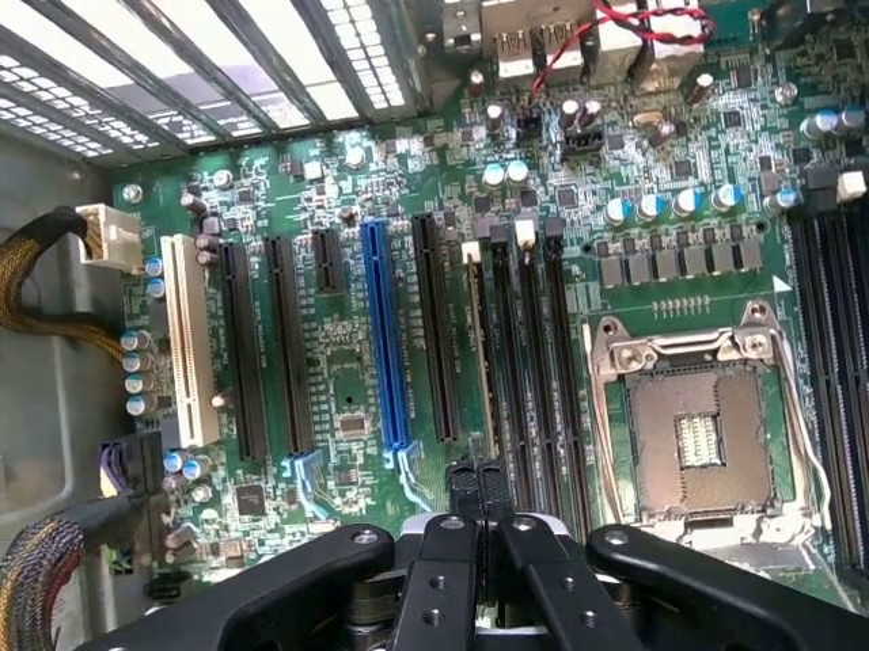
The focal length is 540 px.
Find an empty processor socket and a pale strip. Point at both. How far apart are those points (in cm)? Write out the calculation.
Empty processor socket: at (695, 436), depth ≈ 20.5 cm
Pale strip: at (482, 354), depth ≈ 21.2 cm
Gap across the image ≈ 8.7 cm
Depth gap = 21.2 - 20.5 = 0.7 cm
Total distance = sqrt(gap across the image^2 + depth gap^2) = sqrt(8.7^2 + 0.7^2) = 8.7 cm
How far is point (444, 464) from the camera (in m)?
0.216
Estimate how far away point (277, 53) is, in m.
0.166
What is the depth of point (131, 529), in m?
0.176
